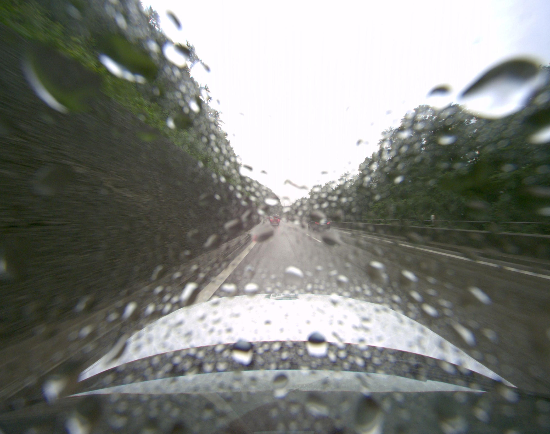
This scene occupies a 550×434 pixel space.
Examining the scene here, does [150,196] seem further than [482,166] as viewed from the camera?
No

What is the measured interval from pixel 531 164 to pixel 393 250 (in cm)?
1524

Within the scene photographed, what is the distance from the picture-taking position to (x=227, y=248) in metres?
9.40

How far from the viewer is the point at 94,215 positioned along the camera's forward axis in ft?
12.2

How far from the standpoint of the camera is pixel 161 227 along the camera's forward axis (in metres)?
5.63

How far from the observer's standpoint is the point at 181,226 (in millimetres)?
6812

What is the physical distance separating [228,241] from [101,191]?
8052 millimetres

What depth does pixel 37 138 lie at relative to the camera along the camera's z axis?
3.13 metres

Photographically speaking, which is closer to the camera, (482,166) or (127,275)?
(127,275)

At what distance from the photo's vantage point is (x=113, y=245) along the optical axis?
3848mm

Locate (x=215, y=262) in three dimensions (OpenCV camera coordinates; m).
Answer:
(-2.08, 1.52, 6.75)

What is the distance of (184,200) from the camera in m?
7.53

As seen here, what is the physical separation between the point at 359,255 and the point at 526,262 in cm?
463

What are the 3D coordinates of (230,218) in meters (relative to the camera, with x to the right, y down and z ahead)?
(-3.27, 0.17, 14.02)

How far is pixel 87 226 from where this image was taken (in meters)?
3.51

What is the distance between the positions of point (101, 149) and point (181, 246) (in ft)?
10.3

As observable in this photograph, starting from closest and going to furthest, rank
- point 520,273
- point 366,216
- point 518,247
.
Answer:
point 520,273 → point 518,247 → point 366,216

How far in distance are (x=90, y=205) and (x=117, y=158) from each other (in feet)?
5.07

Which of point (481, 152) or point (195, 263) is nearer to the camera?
point (195, 263)

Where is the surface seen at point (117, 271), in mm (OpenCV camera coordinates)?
(-3046, 1044, 3871)

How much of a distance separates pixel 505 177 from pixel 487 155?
3.73 metres

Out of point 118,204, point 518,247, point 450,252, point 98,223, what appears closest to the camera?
point 98,223

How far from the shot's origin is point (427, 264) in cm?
641
